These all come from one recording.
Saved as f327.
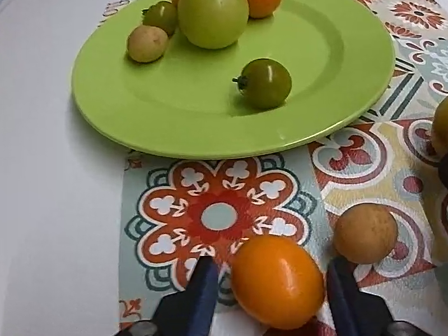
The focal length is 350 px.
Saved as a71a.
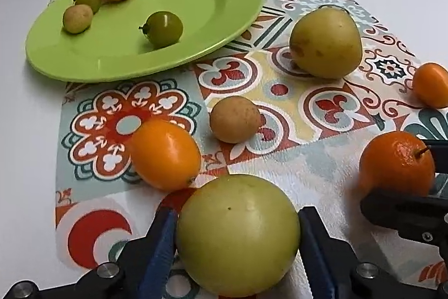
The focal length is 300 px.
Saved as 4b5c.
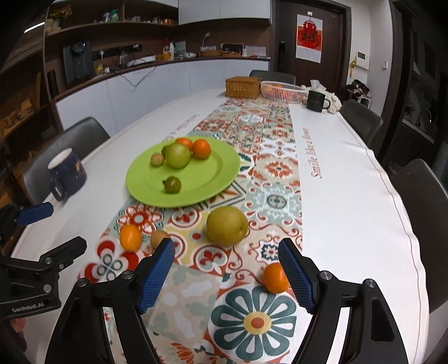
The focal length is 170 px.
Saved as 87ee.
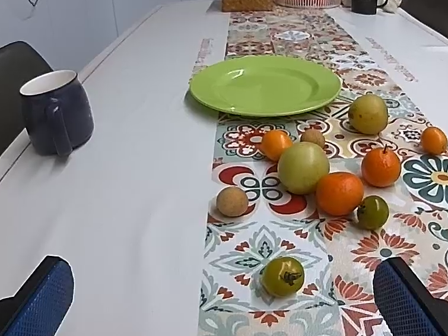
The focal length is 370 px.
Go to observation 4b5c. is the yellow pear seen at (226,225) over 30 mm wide Yes.
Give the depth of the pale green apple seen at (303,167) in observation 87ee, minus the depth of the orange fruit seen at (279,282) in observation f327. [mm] 207 mm.
